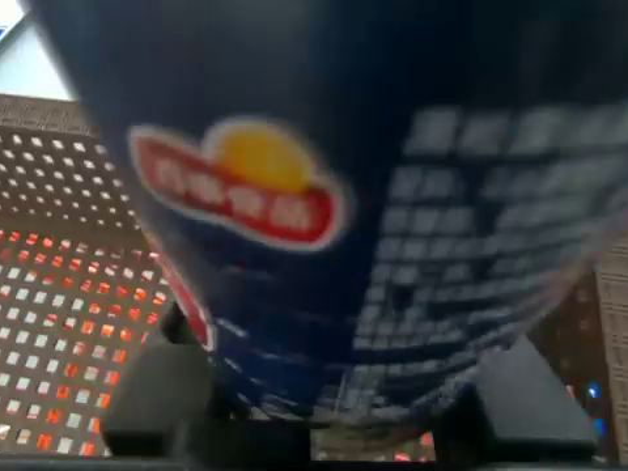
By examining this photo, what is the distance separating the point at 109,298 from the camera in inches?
9.00

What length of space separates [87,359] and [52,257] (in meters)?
0.07

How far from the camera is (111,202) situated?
226 mm

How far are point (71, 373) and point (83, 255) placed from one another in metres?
0.07

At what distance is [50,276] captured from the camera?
0.767 ft

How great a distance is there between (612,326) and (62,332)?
24.9cm

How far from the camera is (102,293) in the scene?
0.755 ft

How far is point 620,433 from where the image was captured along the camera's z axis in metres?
0.14

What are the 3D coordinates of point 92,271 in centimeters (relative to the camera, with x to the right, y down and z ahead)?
(-12.7, 2.1, 23.6)

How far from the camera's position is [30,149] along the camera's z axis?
0.20 m

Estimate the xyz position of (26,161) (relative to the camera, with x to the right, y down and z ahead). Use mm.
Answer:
(-147, -38, 210)

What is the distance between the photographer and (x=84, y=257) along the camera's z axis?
0.787ft

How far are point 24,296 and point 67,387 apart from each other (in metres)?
0.06

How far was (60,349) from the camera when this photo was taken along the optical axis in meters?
0.21
